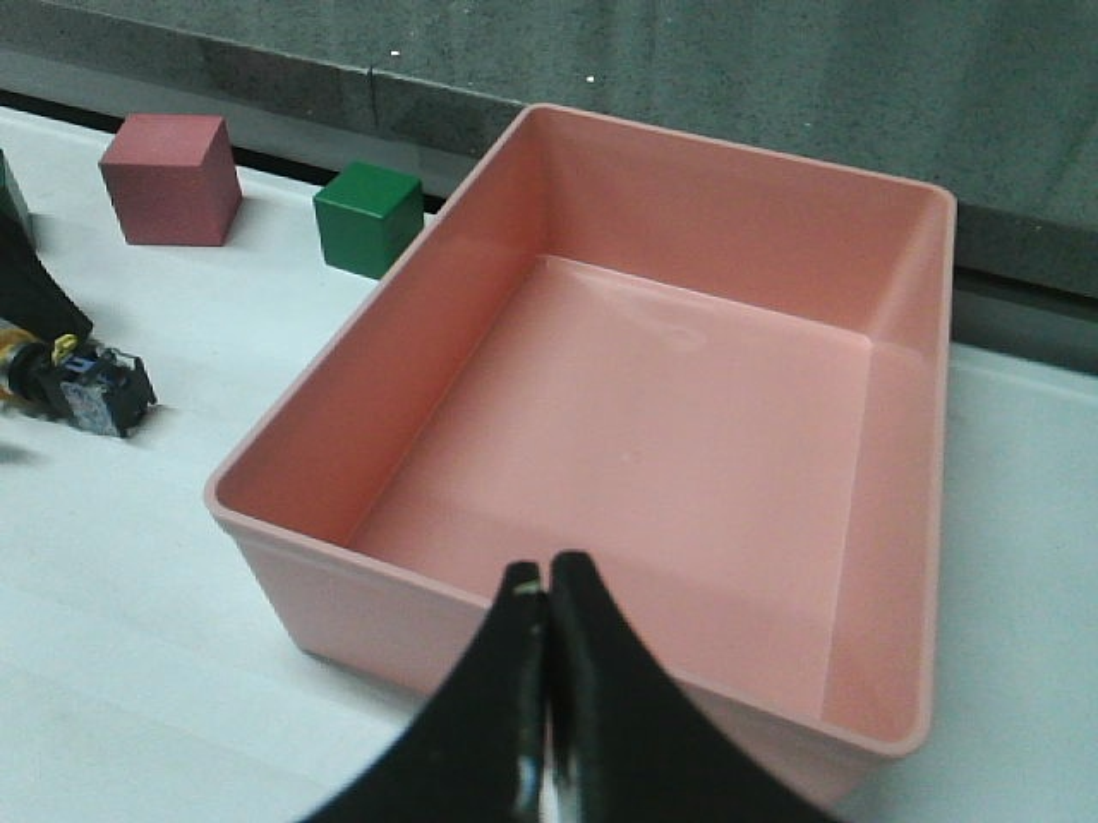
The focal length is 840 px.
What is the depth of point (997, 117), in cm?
52.6
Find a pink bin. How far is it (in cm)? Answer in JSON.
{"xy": [654, 352], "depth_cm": 49.4}
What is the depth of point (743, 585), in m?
0.39
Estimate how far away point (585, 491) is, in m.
0.42
